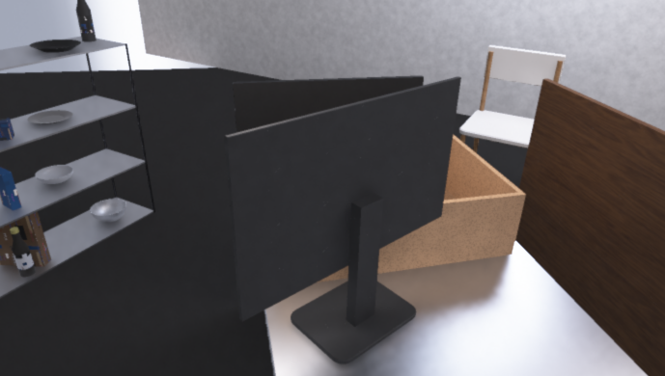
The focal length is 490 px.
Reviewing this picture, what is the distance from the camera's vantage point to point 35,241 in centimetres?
221.0

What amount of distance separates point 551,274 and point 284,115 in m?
1.040

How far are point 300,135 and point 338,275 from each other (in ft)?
1.554

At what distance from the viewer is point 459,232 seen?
1131 millimetres

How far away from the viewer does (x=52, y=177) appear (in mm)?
2386

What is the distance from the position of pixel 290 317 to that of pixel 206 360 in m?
0.984

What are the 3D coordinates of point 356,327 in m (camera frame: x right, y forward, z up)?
(0.048, 0.963, -0.273)

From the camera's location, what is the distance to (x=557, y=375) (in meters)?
0.877

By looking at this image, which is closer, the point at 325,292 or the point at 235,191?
the point at 235,191

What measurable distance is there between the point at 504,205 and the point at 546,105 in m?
0.566

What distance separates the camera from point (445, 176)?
1.033 m

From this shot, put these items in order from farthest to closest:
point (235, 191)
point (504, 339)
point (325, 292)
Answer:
point (325, 292) > point (504, 339) > point (235, 191)

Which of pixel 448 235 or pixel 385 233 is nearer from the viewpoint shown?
pixel 385 233

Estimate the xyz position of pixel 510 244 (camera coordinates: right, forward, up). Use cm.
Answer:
(43.5, 118.7, -13.8)

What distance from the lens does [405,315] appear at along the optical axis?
0.994m

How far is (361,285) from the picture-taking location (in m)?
0.926

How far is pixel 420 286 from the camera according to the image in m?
1.090
